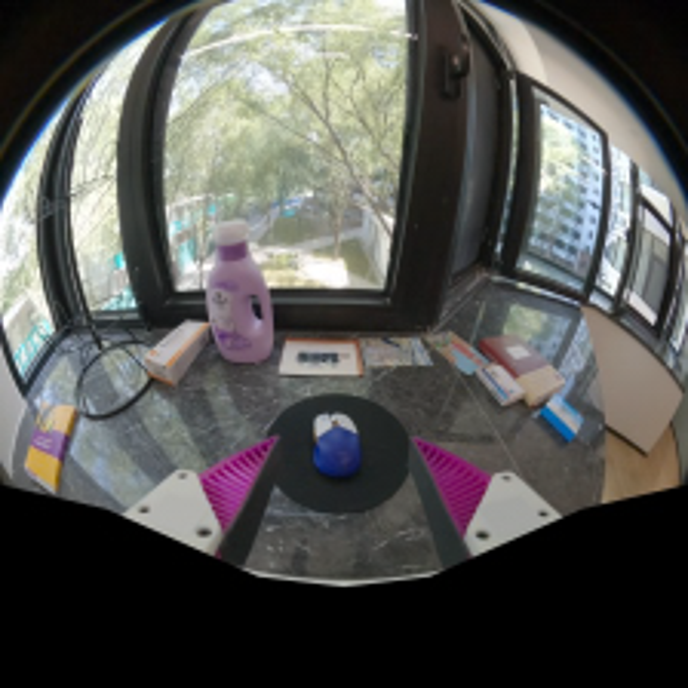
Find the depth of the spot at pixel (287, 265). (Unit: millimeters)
Approximately 570 mm.
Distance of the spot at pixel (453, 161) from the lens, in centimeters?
About 38.5 cm.
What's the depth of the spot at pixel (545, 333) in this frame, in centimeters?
Estimated at 71.8 cm.
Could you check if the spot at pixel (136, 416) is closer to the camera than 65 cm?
Yes.
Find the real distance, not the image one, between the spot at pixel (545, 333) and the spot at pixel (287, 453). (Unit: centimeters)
They're about 86.0 cm apart.
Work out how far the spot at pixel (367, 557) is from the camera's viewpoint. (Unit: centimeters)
Somewhere near 24.3 cm.
